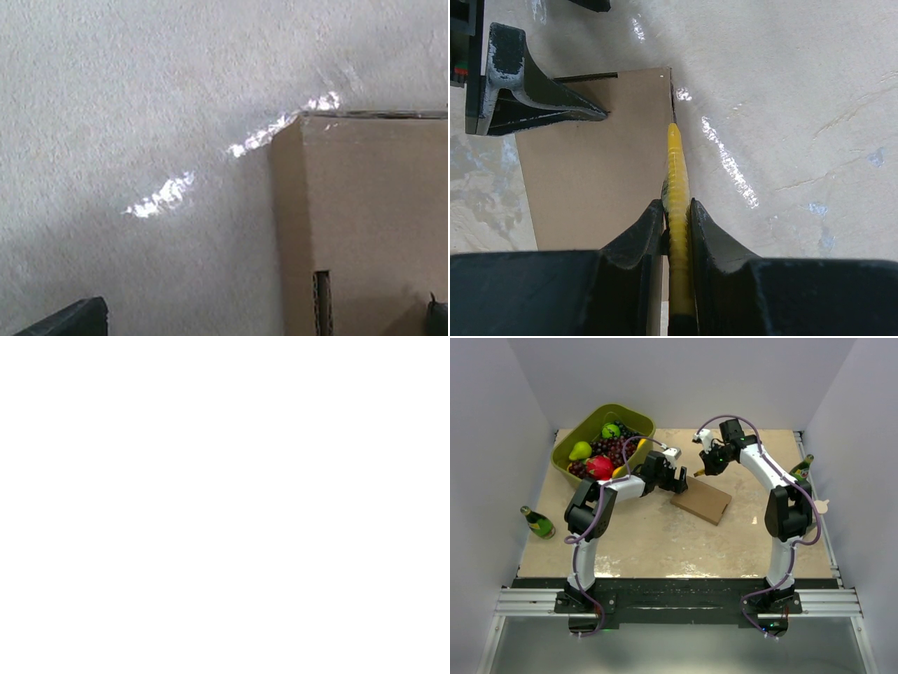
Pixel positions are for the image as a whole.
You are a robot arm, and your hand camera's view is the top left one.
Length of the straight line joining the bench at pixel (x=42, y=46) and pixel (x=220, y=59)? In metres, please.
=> 0.05 m
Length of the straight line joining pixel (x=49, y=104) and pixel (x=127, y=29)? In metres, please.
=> 0.03 m
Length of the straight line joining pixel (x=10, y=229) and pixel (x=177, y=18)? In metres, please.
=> 0.08 m
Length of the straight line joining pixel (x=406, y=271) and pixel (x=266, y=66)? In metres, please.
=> 0.08 m
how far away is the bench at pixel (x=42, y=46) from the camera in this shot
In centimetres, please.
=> 17 cm
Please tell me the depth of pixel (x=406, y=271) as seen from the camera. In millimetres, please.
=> 143 mm
